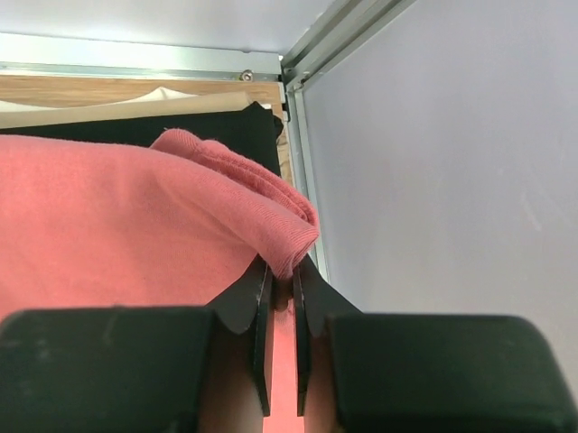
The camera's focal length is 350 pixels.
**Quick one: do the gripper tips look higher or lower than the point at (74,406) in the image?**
higher

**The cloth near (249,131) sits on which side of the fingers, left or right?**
left

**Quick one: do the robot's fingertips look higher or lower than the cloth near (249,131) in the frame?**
lower

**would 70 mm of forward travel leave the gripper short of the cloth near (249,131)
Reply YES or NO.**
YES

